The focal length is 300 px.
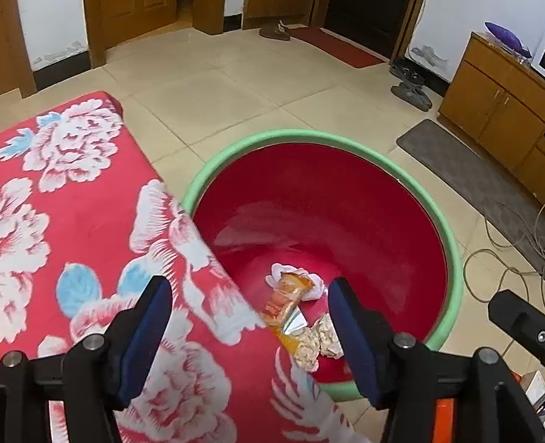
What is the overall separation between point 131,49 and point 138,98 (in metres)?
0.670

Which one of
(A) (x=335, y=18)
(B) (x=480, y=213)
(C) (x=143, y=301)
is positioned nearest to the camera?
(C) (x=143, y=301)

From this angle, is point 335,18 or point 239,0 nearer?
point 239,0

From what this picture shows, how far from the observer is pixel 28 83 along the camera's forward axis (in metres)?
1.113

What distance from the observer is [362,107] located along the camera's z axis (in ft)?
4.812

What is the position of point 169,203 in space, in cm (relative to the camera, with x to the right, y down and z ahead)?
(-7.5, -1.3, 21.3)

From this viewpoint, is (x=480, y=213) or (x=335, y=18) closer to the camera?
(x=480, y=213)

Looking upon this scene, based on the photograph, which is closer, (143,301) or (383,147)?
(143,301)

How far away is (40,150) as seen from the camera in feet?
0.736

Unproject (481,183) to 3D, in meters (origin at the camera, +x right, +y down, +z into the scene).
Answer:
(1.050, -0.169, 1.251)

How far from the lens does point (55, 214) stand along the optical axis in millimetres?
189

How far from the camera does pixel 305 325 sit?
0.420 metres

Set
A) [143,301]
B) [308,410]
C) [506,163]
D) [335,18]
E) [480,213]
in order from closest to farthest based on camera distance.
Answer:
[143,301] → [308,410] → [480,213] → [506,163] → [335,18]

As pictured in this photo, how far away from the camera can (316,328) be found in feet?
1.327

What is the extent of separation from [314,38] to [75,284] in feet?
8.115

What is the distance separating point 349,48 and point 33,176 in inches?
96.17

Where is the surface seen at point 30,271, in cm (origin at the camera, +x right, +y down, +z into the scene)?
(-16.4, 3.8, 15.7)

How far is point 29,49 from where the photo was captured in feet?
3.257

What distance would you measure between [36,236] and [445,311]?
314 millimetres

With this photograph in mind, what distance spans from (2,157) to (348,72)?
1912 millimetres

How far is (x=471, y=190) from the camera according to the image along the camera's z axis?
3.940 feet

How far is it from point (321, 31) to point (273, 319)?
8.487 ft

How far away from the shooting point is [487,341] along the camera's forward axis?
0.758 metres
